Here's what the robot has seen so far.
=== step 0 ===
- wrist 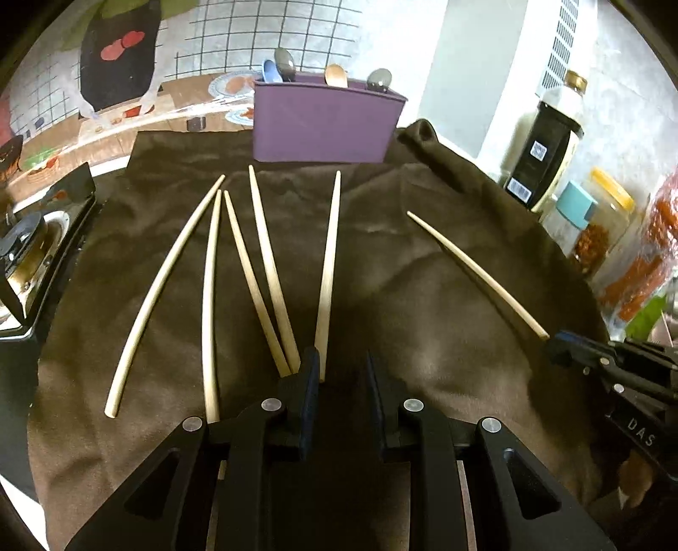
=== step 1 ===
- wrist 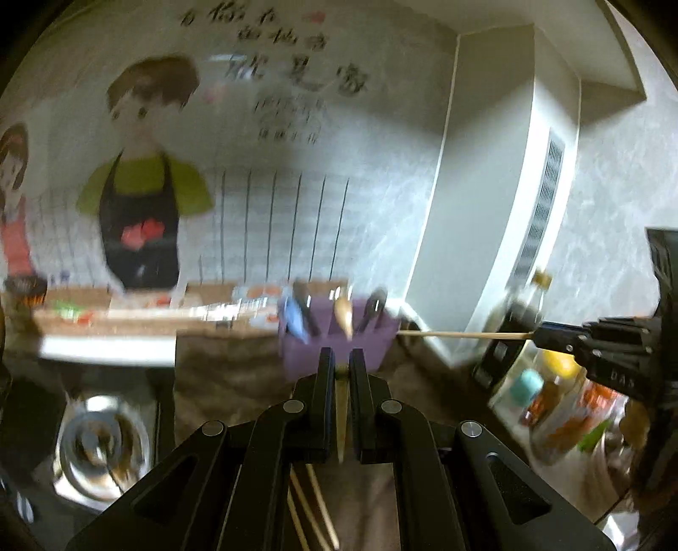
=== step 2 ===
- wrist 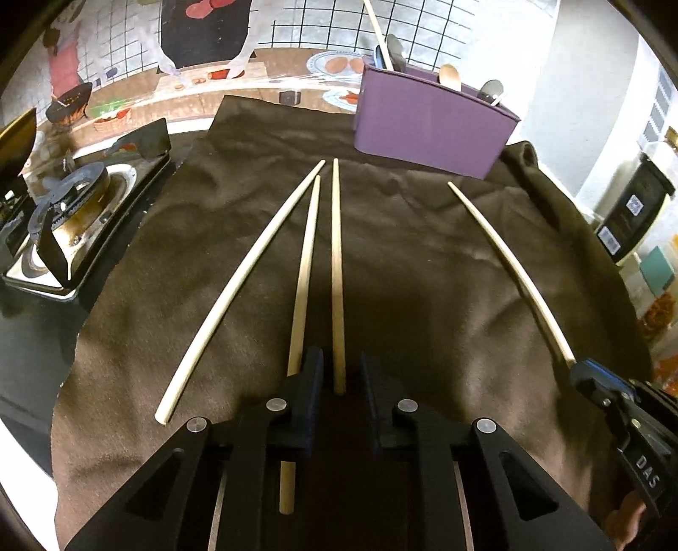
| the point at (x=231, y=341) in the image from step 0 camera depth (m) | 0.14 |
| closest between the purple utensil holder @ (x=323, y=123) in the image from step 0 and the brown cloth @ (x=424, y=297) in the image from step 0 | brown cloth |
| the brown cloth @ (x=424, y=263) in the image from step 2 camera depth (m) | 0.18 |
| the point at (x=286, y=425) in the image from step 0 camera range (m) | 0.07 |
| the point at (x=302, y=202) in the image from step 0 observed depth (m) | 0.23 |
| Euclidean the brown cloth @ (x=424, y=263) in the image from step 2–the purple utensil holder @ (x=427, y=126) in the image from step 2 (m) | 0.17 |
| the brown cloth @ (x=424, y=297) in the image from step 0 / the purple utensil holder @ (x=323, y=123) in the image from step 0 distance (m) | 0.23 |
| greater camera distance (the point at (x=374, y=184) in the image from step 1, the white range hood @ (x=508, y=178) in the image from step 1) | point at (x=374, y=184) in the image from step 1 |
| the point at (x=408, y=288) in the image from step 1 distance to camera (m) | 0.59 |
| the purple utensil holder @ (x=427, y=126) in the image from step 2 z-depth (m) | 0.23 |
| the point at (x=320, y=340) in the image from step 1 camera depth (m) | 0.37 |
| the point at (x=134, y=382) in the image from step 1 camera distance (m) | 0.31 |
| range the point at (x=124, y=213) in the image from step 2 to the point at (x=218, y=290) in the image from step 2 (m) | 0.14 |
